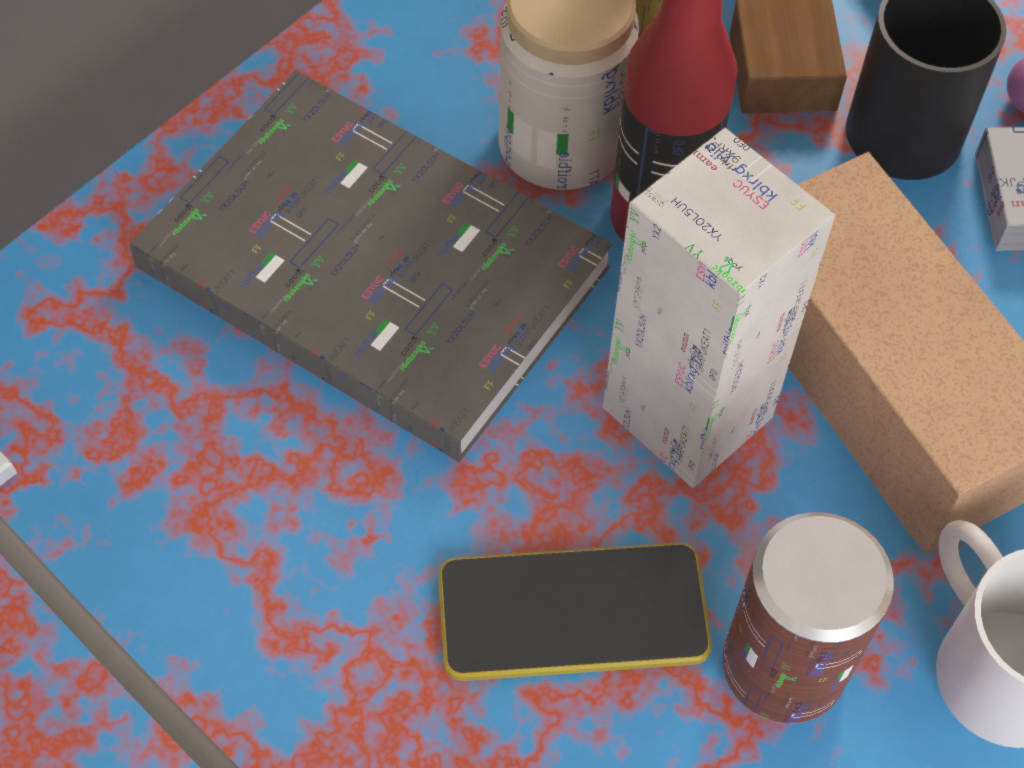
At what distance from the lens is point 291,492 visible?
94.1cm

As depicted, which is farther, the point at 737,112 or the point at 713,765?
the point at 737,112

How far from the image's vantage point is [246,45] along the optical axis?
128.9 centimetres

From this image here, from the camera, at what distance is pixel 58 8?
1.101m

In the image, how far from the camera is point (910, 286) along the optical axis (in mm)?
927

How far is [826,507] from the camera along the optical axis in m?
0.943

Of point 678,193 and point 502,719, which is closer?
point 678,193

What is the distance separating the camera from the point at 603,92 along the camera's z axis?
971 millimetres

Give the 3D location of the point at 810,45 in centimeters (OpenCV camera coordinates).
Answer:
(18.8, -21.3, 106.7)

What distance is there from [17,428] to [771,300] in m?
0.434

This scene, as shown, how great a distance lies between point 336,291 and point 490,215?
105 mm

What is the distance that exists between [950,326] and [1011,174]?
0.162 meters

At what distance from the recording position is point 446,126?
1.073 m

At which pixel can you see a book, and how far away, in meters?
(374, 261), 0.991 meters

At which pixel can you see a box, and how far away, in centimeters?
(911,360), 90.4 centimeters

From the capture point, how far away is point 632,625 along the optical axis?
896mm

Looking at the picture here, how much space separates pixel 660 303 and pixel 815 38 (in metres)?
0.314

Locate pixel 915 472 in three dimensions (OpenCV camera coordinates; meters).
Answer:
(0.214, 0.047, 0.897)

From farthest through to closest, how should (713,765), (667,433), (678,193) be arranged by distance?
(667,433) → (713,765) → (678,193)
